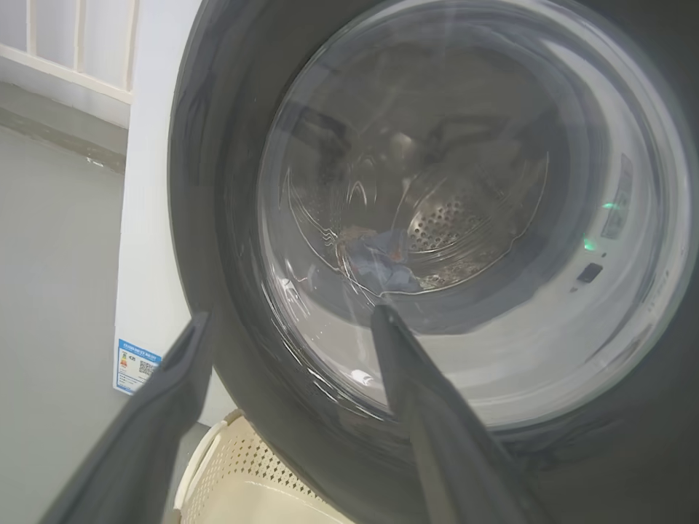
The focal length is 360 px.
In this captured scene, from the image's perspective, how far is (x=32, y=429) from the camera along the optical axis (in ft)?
1.399

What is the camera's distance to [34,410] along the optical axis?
44.7 cm

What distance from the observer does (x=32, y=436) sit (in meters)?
0.420

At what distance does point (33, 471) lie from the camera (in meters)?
0.388

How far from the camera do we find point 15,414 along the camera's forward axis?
43.0 cm

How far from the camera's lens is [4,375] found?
18.17 inches
